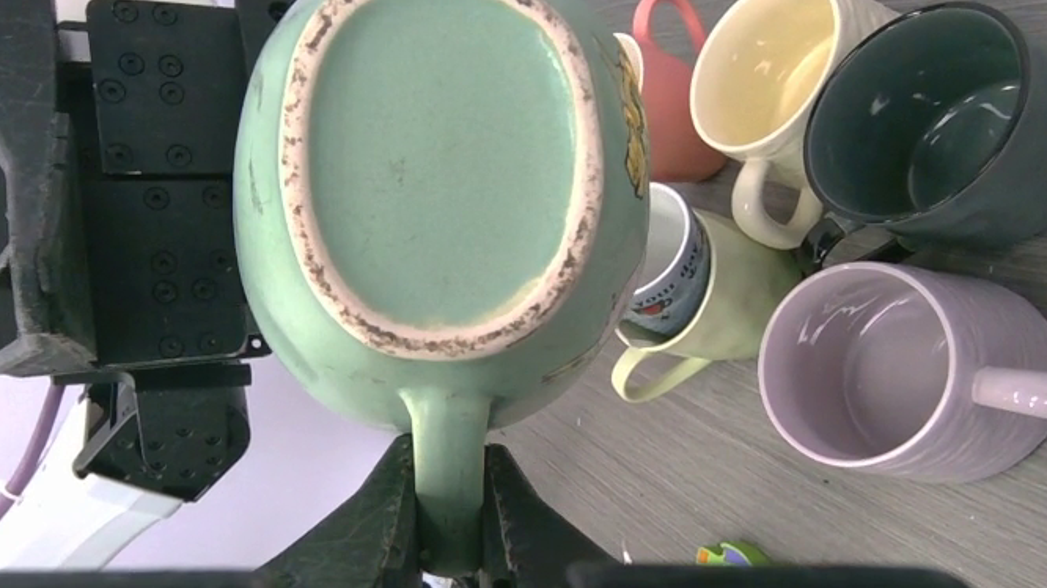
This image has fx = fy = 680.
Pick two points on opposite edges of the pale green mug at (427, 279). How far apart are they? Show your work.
Physical span ≈ 6.5 cm
Edge pixels: (244, 279), (634, 279)
Apparent span = 634 − 244 = 390 px
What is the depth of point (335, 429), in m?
0.840
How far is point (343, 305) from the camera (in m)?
0.100
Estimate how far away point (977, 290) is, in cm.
29.0
